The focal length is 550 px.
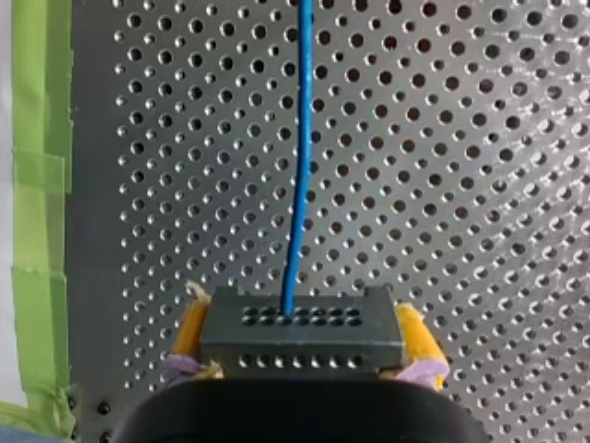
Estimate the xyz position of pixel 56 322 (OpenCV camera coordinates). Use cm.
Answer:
(-18.6, 7.8, 43.1)

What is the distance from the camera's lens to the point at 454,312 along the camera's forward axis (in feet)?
1.27

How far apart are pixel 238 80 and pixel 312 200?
0.09 metres

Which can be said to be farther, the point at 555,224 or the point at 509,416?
the point at 509,416

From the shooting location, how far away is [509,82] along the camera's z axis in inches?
13.29

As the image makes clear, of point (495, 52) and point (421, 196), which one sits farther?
point (421, 196)

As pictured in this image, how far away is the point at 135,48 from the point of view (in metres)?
0.36

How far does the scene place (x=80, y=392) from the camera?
44.9 centimetres

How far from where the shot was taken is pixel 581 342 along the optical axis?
0.38m

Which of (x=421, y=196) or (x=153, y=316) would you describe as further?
(x=153, y=316)

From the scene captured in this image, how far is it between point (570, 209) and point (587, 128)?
0.05 meters

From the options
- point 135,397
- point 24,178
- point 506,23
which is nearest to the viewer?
point 506,23

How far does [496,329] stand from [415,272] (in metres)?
0.07

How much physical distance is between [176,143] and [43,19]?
0.11 metres

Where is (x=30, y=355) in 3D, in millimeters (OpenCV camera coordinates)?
(-212, 107, 444)

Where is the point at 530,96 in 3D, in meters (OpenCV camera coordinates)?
(0.142, -0.075, 0.339)

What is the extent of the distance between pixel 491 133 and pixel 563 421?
8.60 inches

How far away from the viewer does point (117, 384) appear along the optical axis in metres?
0.44

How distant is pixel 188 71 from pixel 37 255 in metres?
0.18

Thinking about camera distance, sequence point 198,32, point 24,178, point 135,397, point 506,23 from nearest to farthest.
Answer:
point 506,23, point 198,32, point 24,178, point 135,397

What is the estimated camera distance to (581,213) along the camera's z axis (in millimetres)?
355

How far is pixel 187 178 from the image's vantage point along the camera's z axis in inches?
15.03

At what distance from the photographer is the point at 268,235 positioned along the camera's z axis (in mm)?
387
